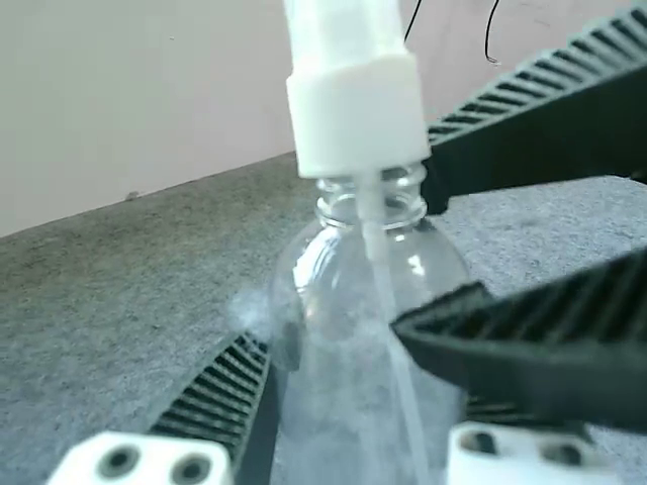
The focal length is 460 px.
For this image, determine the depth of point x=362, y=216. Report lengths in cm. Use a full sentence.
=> The range from the camera to point x=362, y=216 is 7.9 cm.
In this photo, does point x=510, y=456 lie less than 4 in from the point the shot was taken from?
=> yes
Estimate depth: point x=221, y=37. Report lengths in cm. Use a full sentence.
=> From the viewpoint of this photo, point x=221, y=37 is 49.0 cm away.
